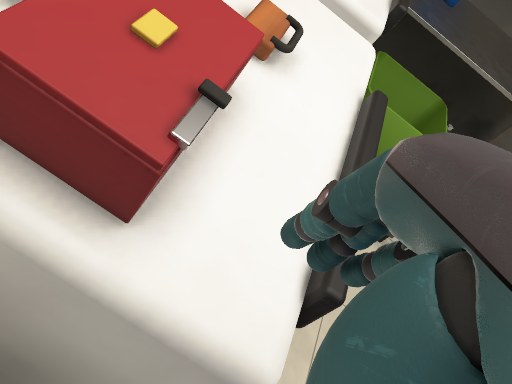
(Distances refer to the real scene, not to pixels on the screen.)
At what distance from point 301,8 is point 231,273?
47.5cm

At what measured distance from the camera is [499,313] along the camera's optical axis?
6.5 centimetres

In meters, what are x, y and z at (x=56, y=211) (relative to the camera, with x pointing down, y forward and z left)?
(0.013, 0.314, 0.134)

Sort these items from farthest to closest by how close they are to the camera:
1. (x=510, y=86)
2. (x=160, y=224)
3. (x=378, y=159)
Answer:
1. (x=510, y=86)
2. (x=160, y=224)
3. (x=378, y=159)

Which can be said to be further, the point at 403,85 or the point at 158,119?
the point at 403,85

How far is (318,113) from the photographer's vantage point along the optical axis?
556 millimetres

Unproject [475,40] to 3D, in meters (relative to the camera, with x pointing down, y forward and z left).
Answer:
(-0.617, 1.902, -0.894)

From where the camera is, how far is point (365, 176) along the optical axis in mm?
142

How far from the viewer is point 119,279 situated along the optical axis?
0.314 metres

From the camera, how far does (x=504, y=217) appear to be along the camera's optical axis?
0.075 metres

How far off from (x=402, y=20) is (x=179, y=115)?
2433mm

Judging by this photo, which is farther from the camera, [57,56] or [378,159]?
[57,56]

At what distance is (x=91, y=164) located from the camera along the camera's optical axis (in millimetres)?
307

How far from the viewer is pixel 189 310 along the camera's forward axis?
32.7 cm

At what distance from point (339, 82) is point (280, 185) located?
0.243 metres

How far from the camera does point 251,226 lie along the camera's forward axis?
1.314ft

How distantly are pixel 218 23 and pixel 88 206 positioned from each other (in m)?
0.198

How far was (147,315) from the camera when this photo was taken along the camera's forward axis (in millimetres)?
318

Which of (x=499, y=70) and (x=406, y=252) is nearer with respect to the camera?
(x=406, y=252)

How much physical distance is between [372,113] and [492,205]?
1.735 ft

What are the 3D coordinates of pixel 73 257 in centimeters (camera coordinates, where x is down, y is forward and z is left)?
(4.3, 30.8, 12.0)

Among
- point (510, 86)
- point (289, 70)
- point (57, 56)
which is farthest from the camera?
point (510, 86)

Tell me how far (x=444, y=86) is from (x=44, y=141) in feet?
8.661
